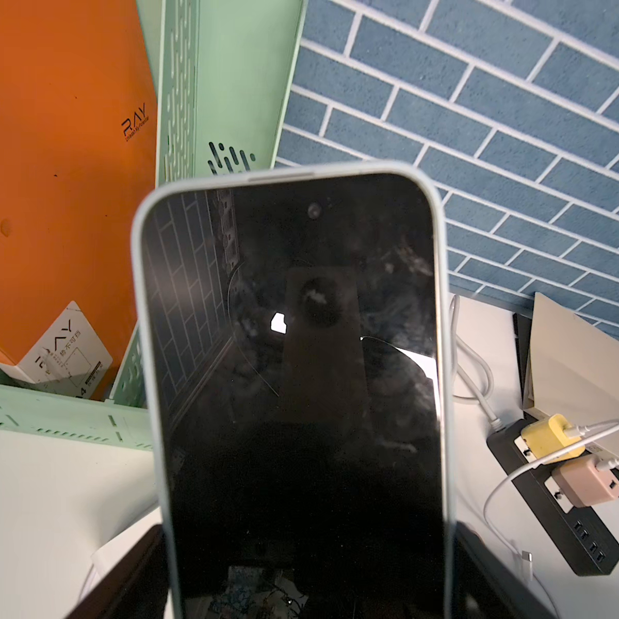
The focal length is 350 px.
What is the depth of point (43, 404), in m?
0.250
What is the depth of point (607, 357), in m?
0.553
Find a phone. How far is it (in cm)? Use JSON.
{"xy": [288, 265], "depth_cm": 7.6}
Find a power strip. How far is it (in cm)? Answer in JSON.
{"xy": [584, 540], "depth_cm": 36.2}
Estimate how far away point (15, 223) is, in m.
0.213
